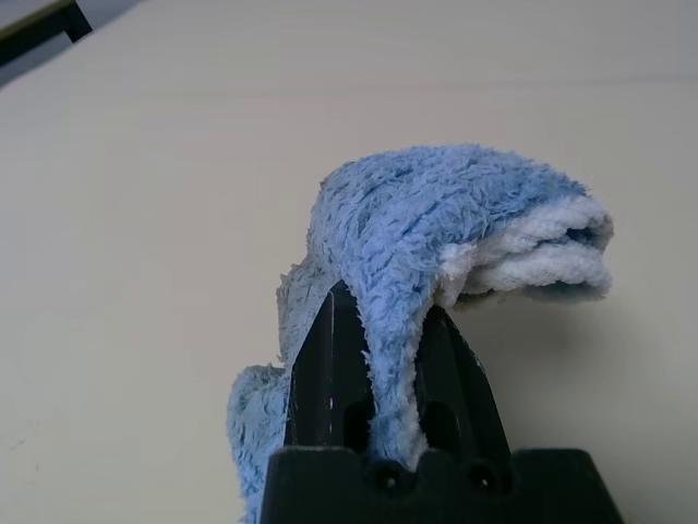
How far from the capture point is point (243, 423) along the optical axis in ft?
0.376

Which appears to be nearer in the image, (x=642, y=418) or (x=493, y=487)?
(x=493, y=487)

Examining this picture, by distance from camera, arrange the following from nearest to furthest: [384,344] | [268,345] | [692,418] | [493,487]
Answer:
[493,487] < [384,344] < [692,418] < [268,345]

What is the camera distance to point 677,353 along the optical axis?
0.160 metres

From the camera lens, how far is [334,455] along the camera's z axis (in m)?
0.060

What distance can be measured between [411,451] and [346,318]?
0.102ft

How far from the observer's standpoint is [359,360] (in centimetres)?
8.5

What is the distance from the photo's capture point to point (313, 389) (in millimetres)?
82

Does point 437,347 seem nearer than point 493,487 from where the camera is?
No

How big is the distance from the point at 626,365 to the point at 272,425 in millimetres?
138

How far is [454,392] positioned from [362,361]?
0.72 inches

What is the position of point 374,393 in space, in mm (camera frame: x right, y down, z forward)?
(6, 25, 81)

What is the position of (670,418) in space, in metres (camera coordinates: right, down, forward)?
(0.113, 0.054, 0.147)

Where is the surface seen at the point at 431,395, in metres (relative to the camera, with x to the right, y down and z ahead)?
(0.016, 0.025, 0.079)

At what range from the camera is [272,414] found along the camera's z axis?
0.111 metres

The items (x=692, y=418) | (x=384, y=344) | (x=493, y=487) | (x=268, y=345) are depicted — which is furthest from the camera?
(x=268, y=345)

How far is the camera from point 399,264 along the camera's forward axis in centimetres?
9.0

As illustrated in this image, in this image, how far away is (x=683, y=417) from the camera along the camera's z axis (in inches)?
5.75

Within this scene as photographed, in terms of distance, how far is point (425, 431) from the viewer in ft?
0.262

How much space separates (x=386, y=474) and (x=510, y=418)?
0.397 ft

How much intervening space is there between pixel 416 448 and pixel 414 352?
0.018 meters

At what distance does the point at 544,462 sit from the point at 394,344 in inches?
1.30

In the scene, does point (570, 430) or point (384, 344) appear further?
point (570, 430)
